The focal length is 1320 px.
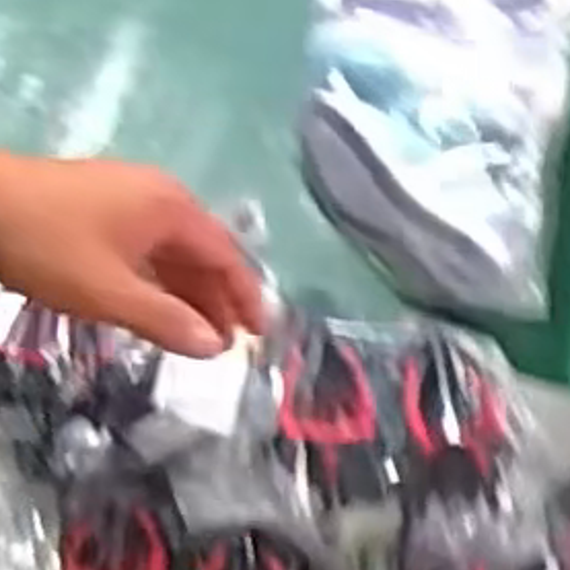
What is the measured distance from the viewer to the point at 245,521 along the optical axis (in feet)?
2.331

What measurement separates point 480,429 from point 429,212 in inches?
7.78

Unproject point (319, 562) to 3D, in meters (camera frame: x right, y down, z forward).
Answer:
(0.019, 0.149, 0.704)

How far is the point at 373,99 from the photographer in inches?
34.66

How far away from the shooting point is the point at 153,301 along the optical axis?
1.872 ft

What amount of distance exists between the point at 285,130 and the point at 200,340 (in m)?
0.394

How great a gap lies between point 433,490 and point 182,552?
138 millimetres

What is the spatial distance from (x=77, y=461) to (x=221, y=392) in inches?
3.92

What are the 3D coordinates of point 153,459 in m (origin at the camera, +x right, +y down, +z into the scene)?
(-0.071, 0.095, 0.724)

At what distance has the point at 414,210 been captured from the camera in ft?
2.784

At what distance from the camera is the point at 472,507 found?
26.95 inches

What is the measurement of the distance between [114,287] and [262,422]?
7.14 inches

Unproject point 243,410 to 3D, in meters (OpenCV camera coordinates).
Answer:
(-0.022, 0.067, 0.712)

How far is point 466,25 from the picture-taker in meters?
0.914

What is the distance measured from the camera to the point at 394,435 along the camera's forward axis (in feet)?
2.297

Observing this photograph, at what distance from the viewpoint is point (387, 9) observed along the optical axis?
0.938m

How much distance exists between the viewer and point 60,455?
74.8 cm
